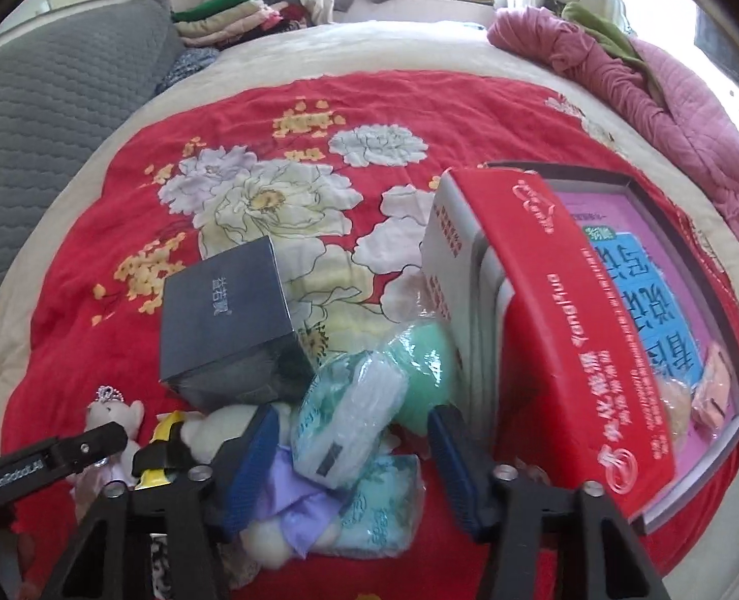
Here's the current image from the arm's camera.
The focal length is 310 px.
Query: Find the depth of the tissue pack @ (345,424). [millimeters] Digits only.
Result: 101
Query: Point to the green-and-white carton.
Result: No green-and-white carton visible
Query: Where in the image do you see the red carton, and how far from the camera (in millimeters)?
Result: (561,333), 99 mm
